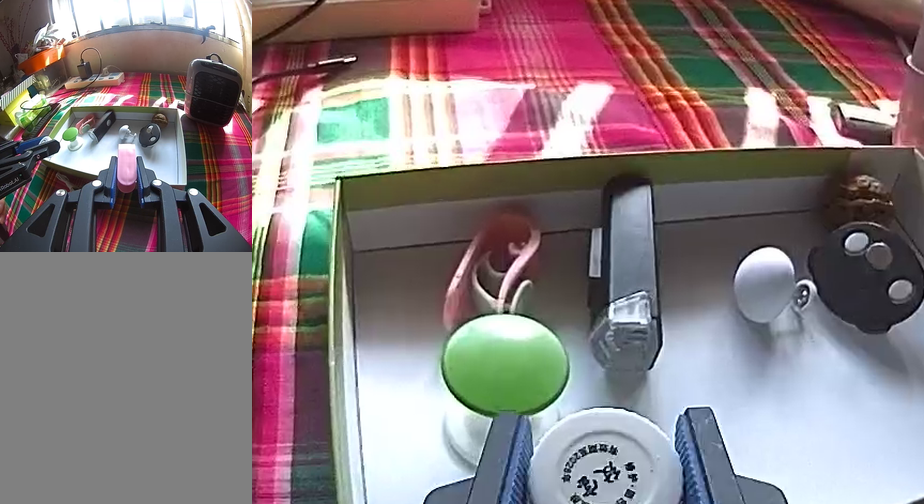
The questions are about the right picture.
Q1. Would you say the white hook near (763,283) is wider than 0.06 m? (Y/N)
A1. N.

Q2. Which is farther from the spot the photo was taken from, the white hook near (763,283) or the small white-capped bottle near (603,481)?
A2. white hook

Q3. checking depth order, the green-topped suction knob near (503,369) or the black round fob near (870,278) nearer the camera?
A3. green-topped suction knob

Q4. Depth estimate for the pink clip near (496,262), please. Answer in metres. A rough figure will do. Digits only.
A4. 0.22

